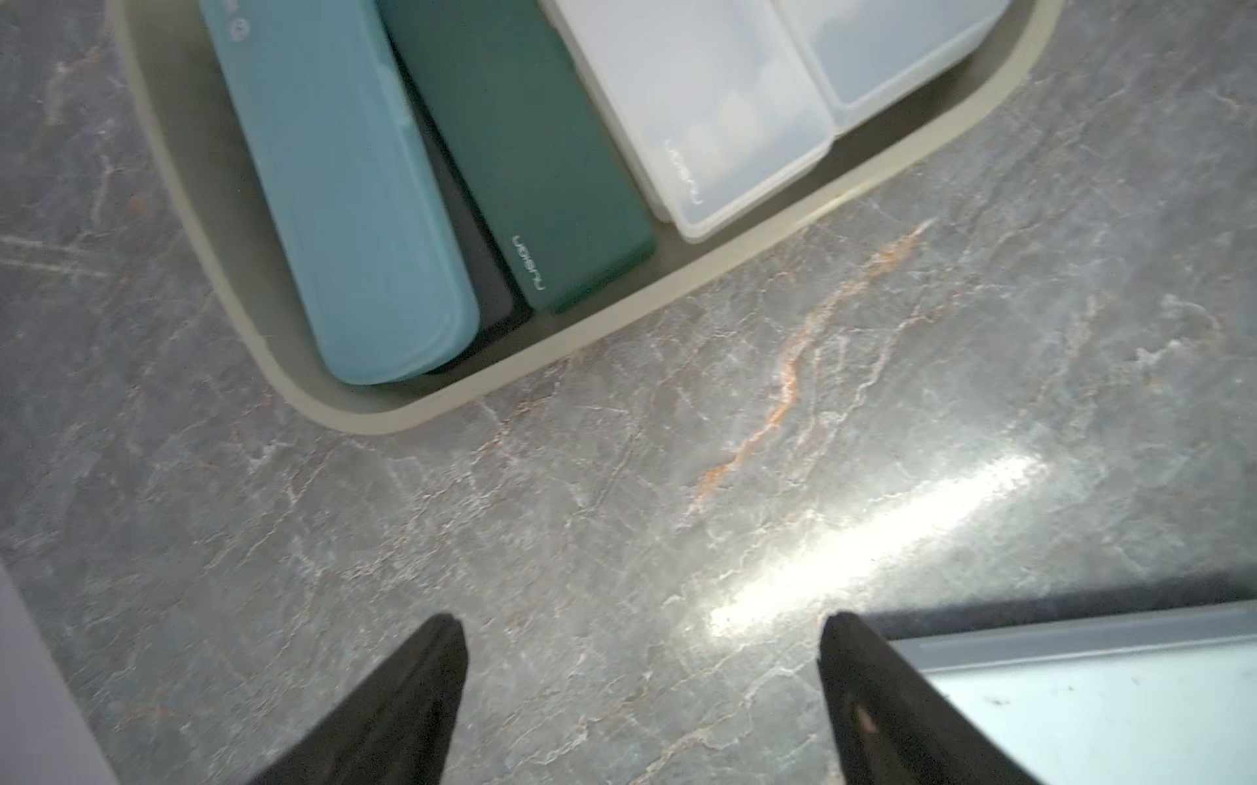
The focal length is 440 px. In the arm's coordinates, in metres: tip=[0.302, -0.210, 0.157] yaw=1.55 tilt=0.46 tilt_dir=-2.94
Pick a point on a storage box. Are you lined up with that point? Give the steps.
Storage box: at (163, 39)
Spot straight below the gripper: (662, 480)
Gap right in the picture ≈ -0.225 m
Gap up in the picture ≈ 0.198 m
Picture right, in the arm's axes = (cos(yaw), sin(yaw)) = (cos(1.55), sin(1.55)) = (0.021, 1.000)
Picture up, in the arm's axes = (-sin(yaw), cos(yaw)) = (-1.000, 0.021)
Move = gap right × picture right + gap up × picture up = -0.225 × (0.021, 1.000) + 0.198 × (-1.000, 0.021) = (-0.203, -0.221) m
New position = tip + move = (0.302, -0.210) + (-0.203, -0.221) = (0.099, -0.431) m
Length of the move = √((-0.203)² + (-0.221)²) = 0.300 m
Lined up (within 0.02 m)? 0.300 ≥ 0.02, so no
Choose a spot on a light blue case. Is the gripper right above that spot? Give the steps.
Light blue case: at (325, 116)
Spot straight below the gripper: (662, 480)
Gap right in the picture ≈ -0.149 m
Gap up in the picture ≈ 0.163 m
Picture right, in the arm's axes = (cos(yaw), sin(yaw)) = (cos(1.55), sin(1.55)) = (0.021, 1.000)
Picture up, in the arm's axes = (-sin(yaw), cos(yaw)) = (-1.000, 0.021)
Move = gap right × picture right + gap up × picture up = -0.149 × (0.021, 1.000) + 0.163 × (-1.000, 0.021) = (-0.166, -0.146) m
New position = tip + move = (0.302, -0.210) + (-0.166, -0.146) = (0.136, -0.356) m
Length of the move = √((-0.166)² + (-0.146)²) = 0.221 m
Lined up (within 0.02 m)? 0.221 ≥ 0.02, so no
